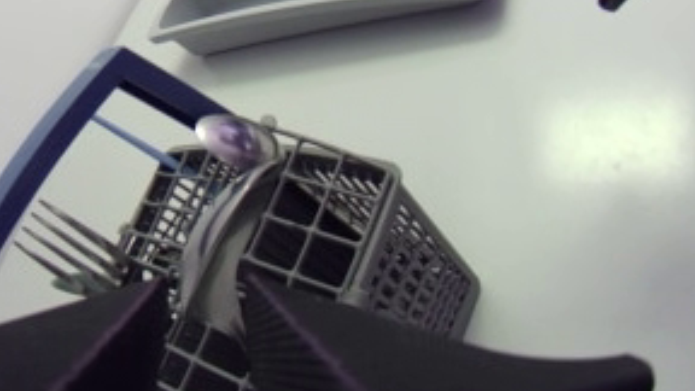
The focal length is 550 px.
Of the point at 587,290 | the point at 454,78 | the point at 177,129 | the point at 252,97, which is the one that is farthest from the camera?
the point at 177,129

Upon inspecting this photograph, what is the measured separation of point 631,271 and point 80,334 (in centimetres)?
25.9

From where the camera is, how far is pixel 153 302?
0.091 meters

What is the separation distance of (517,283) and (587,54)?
148 millimetres

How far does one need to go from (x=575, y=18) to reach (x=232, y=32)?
310mm

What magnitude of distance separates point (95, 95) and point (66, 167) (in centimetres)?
51.7

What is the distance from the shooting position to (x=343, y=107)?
40.9cm

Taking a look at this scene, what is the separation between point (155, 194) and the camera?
0.273 m

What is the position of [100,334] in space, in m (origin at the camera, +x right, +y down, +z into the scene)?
(-0.032, 0.019, 0.065)

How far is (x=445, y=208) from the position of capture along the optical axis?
1.066 ft

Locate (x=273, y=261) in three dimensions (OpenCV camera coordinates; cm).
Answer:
(-2.7, 2.5, 20.4)

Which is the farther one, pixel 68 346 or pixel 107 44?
pixel 107 44

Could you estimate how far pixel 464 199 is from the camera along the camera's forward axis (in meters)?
0.321

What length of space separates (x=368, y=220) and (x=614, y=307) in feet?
0.473

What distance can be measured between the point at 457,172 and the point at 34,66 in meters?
0.599

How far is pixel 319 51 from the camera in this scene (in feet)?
1.495

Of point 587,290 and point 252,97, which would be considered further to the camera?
point 252,97

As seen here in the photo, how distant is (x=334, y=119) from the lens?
1.346ft

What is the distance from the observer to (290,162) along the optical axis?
0.686 ft

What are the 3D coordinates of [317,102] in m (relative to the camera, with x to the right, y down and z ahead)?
(-0.023, -0.073, 0.428)

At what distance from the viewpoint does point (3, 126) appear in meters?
0.609

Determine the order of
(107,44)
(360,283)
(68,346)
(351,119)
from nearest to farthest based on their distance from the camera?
(68,346) < (360,283) < (351,119) < (107,44)

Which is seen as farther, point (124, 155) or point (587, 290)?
point (124, 155)
